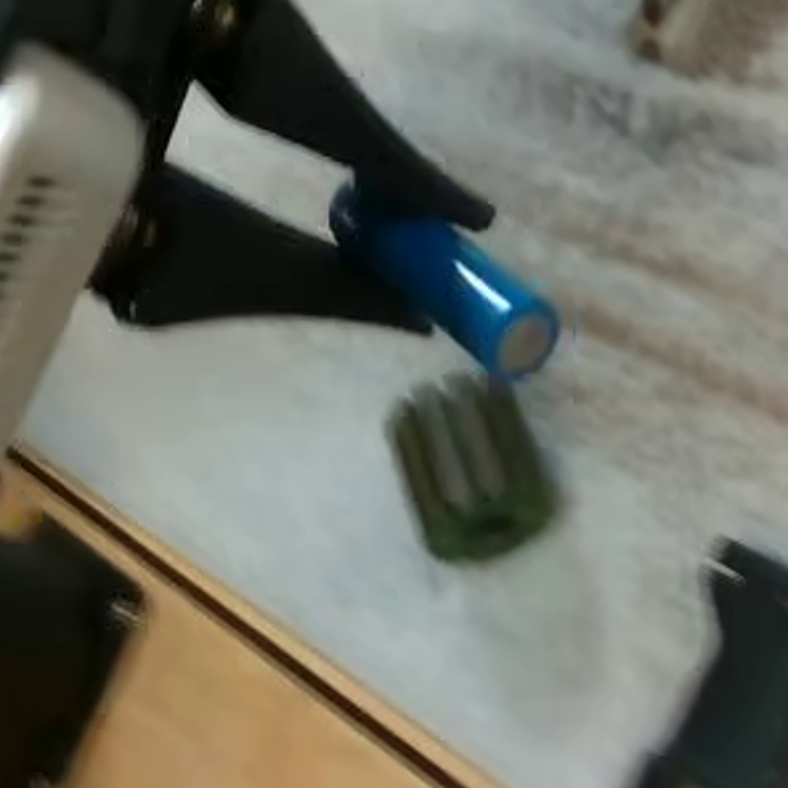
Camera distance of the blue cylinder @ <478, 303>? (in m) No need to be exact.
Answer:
0.32
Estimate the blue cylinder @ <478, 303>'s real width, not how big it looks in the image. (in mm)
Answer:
17
